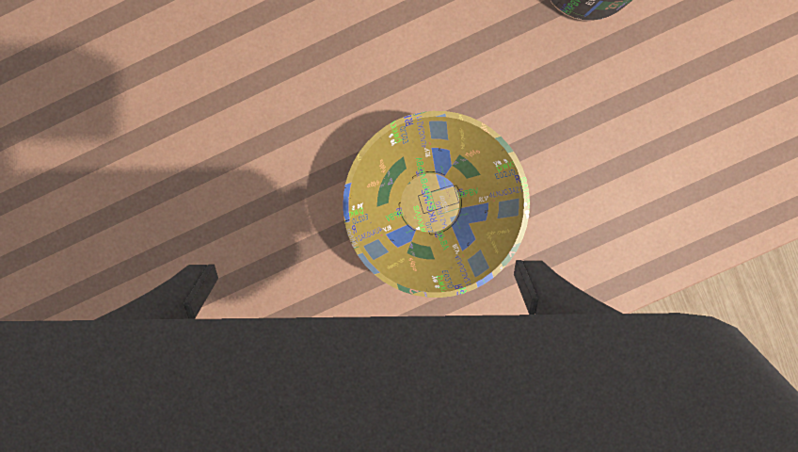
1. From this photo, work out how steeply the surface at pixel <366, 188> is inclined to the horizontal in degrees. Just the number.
58
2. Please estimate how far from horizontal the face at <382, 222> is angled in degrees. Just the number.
56
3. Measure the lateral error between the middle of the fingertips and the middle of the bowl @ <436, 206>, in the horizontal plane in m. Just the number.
0.034
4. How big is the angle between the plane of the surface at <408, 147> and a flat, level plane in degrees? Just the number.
57
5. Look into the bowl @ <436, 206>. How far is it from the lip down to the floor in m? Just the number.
0.045
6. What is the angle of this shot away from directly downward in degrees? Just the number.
5
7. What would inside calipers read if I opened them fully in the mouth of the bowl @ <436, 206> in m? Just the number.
0.098
